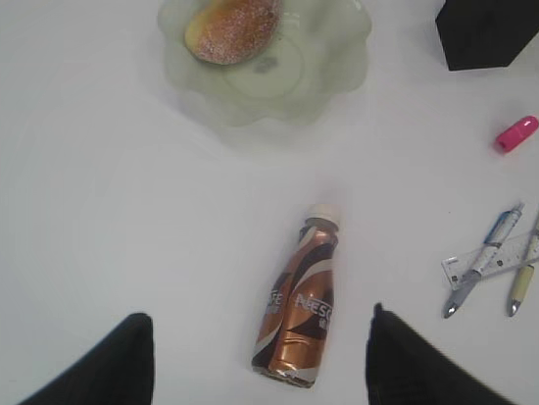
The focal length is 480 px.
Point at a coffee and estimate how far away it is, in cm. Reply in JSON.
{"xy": [298, 319], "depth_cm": 40.1}
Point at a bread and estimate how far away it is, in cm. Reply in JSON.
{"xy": [229, 27], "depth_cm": 48.6}
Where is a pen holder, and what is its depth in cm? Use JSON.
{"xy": [493, 34], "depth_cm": 50.1}
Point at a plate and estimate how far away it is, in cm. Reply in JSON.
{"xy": [330, 78], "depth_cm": 51.3}
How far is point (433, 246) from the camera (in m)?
0.484
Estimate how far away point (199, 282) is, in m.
0.463
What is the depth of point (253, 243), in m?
0.477
